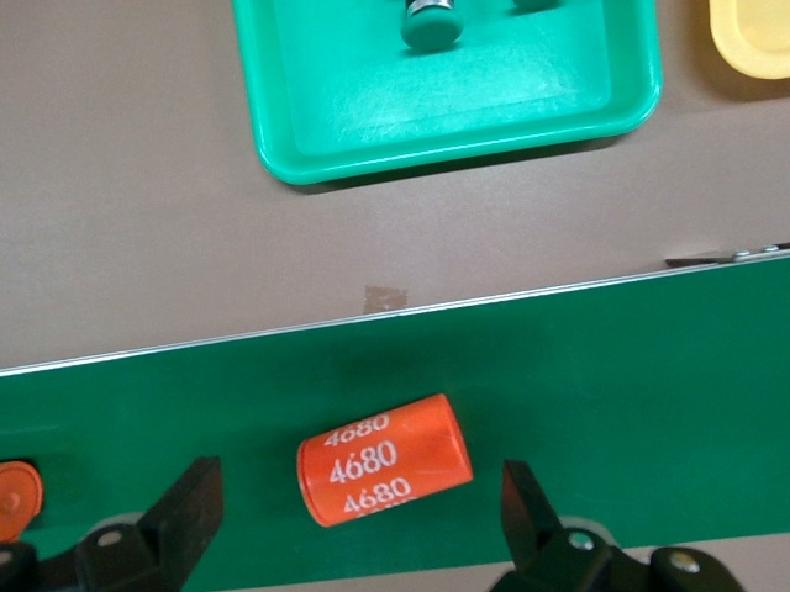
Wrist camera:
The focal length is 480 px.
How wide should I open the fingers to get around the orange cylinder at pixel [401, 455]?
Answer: 4.4 cm.
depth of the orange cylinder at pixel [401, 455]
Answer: 22.7 cm.
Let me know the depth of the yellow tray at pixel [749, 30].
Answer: 29.8 cm.
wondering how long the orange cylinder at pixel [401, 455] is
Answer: 8.4 cm.
